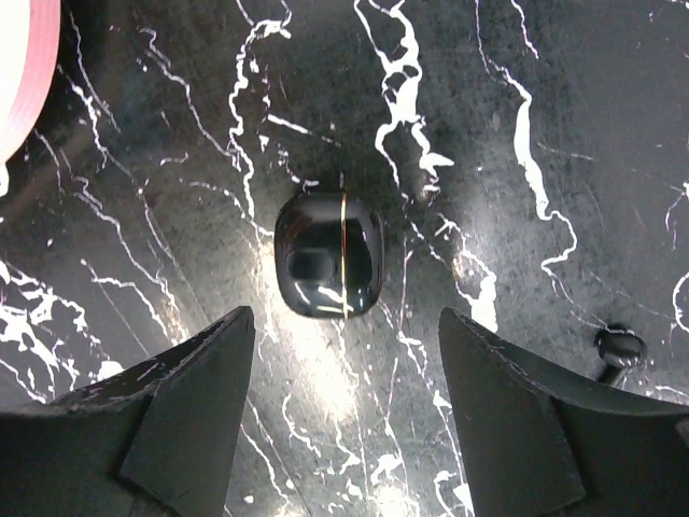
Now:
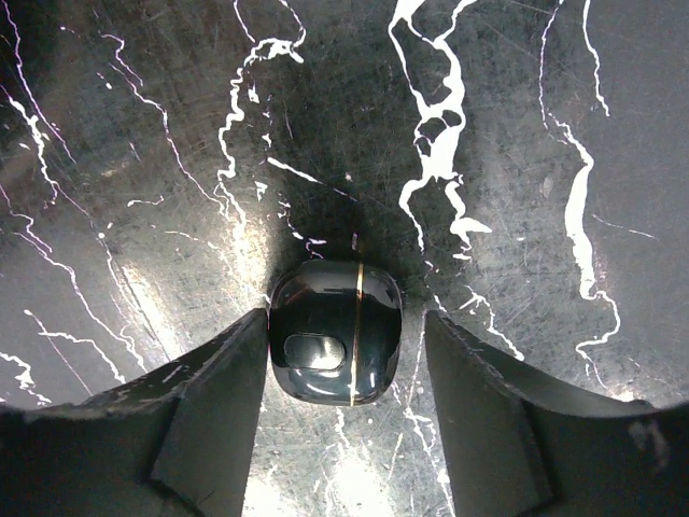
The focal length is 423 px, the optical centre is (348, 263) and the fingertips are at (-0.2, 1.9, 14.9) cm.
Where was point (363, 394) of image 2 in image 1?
[355, 309]
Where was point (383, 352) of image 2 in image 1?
[368, 268]
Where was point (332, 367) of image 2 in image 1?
[325, 282]
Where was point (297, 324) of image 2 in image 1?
[295, 245]
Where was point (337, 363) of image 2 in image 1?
[329, 278]
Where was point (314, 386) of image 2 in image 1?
[312, 300]
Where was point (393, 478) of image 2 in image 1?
[393, 403]
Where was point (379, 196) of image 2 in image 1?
[358, 140]
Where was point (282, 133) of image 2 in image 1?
[278, 94]
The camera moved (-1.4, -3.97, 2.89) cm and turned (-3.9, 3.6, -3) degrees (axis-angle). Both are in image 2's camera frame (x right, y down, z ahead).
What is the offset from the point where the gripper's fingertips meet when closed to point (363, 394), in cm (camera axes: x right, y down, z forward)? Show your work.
Same point in image 1: (355, 309)
Lens distortion: small
With the camera's turn undone = (355, 309) rotated by (3.9, -3.6, 3) degrees = (327, 280)
Disparity in y = 280 - 394 = -114 px
Pixels from centre = 280 - 263 = 17 px
Depth = (focal length × move down - pixels from centre × move ahead) / disparity = (423 × (-3.97) - 17 × 2.89) / (-114) = (-1679.31 - 49.13) / (-114) = -1728.44 / (-114) = 15.2 cm
Right of the camera = (x - centre x) × depth / focal length = (363 - 348) × 15.2 / 423 = 0.5 cm
Down from the camera = (y - centre y) × depth / focal length = (394 - 263) × 15.2 / 423 = 4.7 cm
From the fingertips = (right, down, depth) - fingertips = (0.5, 4.7, 15.2) - (-0.2, 1.9, 14.9) = (0.7, 2.8, 0.3) cm
Would the fingertips close on that exact spot? no
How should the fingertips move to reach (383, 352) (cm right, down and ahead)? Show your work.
Same point in image 1: (368, 268)
Lens distortion: small
With the camera's turn undone = (368, 268) rotated by (3.9, -3.6, 3) degrees = (342, 240)
Disparity in y = 240 - 352 = -112 px
Pixels from centre = 240 - 263 = -23 px
Depth = (focal length × move down - pixels from centre × move ahead) / disparity = (423 × (-3.97) - (-23) × 2.89) / (-112) = (-1679.31 - (-66.47)) / (-112) = -1612.84 / (-112) = 14.4 cm
Right of the camera = (x - centre x) × depth / focal length = (383 - 348) × 14.4 / 423 = 1.2 cm
Down from the camera = (y - centre y) × depth / focal length = (352 - 263) × 14.4 / 423 = 3.0 cm
From the fingertips = (right, down, depth) - fingertips = (1.2, 3.0, 14.4) - (-0.2, 1.9, 14.9) = (1.4, 1.1, -0.5) cm
Would the fingertips close on that exact spot? yes
